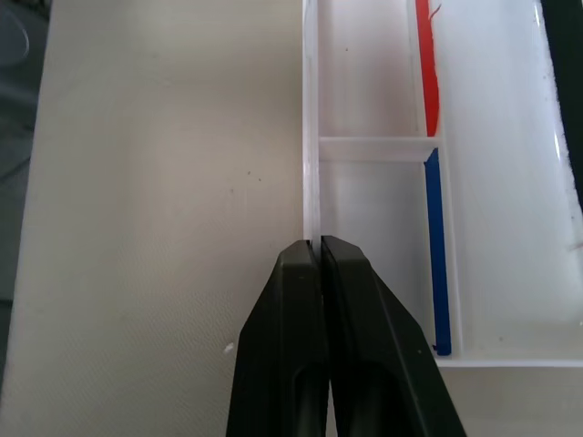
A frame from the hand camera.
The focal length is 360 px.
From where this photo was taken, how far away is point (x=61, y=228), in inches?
approx. 4.4 in
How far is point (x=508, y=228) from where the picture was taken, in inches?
approx. 3.9 in
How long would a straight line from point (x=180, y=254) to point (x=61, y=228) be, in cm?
approx. 3.9 cm
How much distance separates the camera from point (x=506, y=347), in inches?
approx. 3.5 in
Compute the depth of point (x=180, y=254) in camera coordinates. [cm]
approx. 10.9 cm
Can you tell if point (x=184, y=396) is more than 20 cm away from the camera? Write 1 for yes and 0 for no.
0
